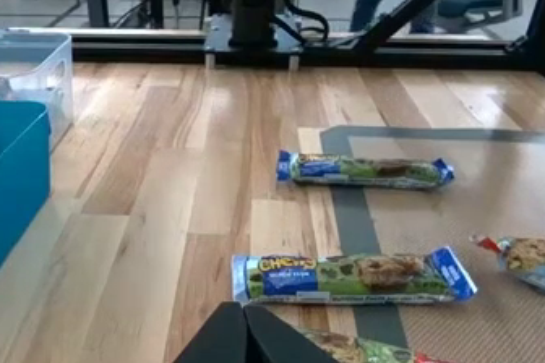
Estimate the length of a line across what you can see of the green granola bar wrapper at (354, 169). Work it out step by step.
Physical size ~ 13.9 cm
Opposite edges: (277, 166), (452, 175)
Size in pixels = sqrt((452 - 277)**2 + (175 - 166)**2) = 175 px
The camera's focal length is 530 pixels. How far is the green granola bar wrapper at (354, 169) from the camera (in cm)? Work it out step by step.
Distance from the camera = focal length * physical size / size in pixels = 530 * 13.9 / 175 = 42.1 cm
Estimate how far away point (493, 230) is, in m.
0.378
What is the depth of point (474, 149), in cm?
48.9
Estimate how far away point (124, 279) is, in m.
0.335
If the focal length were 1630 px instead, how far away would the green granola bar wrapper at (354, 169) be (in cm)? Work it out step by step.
Distance from the camera = focal length * physical size / size in pixels = 1630 * 13.9 / 175 = 129.5 cm
